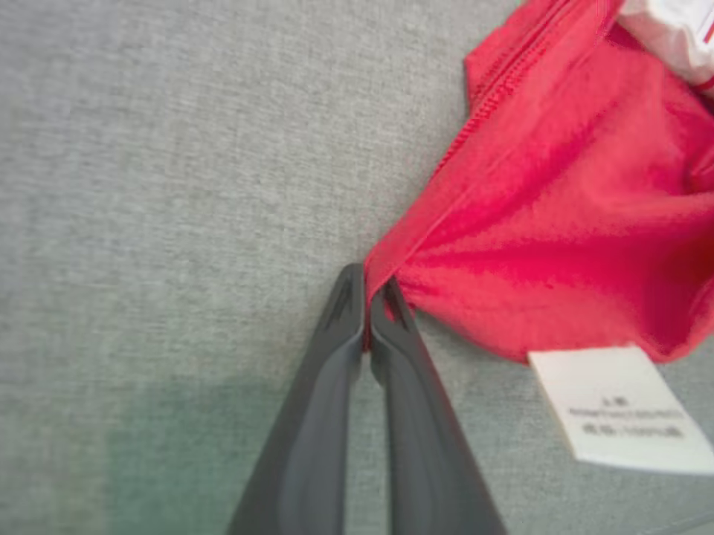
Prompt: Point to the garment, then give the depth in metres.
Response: (587, 224), 0.121 m

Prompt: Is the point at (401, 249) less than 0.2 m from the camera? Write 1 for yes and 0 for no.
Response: 1

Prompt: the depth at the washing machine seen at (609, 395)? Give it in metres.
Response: Not in frame.

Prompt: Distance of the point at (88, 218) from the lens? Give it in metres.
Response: ~0.083 m.

